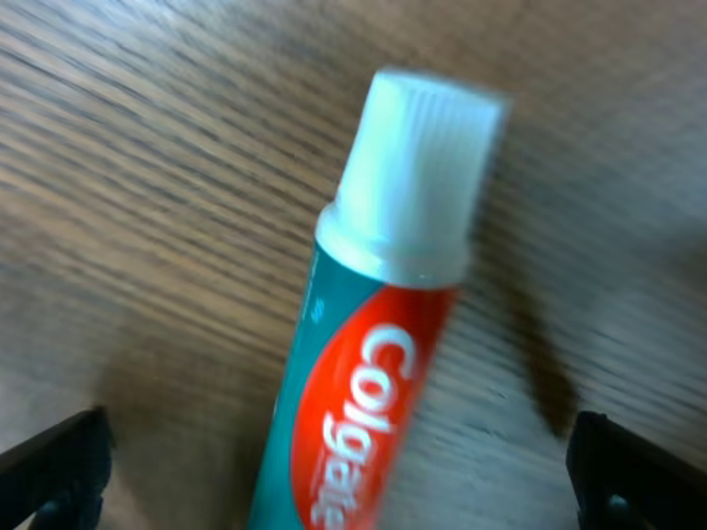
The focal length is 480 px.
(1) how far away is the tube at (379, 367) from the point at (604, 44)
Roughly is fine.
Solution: The distance is about 6 centimetres.
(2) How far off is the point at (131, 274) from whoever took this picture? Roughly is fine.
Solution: The camera is 8 centimetres from the point at (131, 274).
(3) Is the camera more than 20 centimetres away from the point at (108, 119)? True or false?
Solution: False.
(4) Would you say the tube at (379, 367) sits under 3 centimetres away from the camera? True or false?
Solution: False.
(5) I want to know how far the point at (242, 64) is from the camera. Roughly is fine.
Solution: That's 7 centimetres.
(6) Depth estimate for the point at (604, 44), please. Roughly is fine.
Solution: It's about 7 centimetres away.
